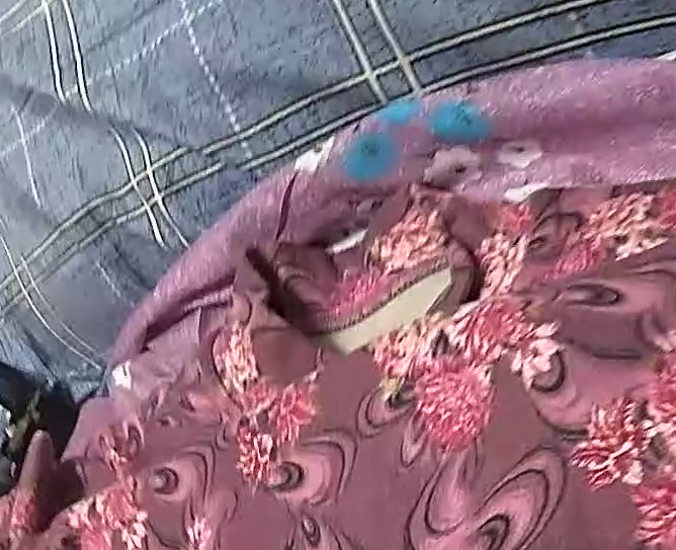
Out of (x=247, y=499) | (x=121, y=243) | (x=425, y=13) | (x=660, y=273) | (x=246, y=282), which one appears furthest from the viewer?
(x=121, y=243)

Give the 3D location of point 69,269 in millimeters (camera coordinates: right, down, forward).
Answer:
(-182, -12, 391)

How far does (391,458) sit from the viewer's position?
0.172 metres

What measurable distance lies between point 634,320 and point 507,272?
2.33 inches

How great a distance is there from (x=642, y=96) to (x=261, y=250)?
179 millimetres

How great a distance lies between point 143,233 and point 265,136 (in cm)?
10.1

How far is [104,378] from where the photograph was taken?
16.68 inches

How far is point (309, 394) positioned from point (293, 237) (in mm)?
95

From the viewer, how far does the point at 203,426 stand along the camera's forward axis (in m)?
0.254

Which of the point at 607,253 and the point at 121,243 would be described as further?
the point at 121,243

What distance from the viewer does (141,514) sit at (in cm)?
24.5

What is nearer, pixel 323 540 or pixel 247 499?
pixel 323 540

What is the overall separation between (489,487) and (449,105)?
6.27 inches

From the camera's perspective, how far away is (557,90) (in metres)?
0.222

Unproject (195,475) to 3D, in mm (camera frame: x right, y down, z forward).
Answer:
(-60, 75, 235)

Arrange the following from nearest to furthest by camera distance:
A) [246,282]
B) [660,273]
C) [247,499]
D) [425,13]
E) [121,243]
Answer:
[660,273] → [247,499] → [425,13] → [246,282] → [121,243]

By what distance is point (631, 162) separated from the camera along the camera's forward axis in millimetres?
194

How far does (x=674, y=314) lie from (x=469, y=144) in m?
0.124

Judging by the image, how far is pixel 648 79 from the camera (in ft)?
0.659

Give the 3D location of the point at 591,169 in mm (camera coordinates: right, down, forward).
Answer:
(87, -40, 207)

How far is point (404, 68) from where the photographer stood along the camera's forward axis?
262 mm

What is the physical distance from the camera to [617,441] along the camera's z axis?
127mm

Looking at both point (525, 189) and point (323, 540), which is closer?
point (323, 540)
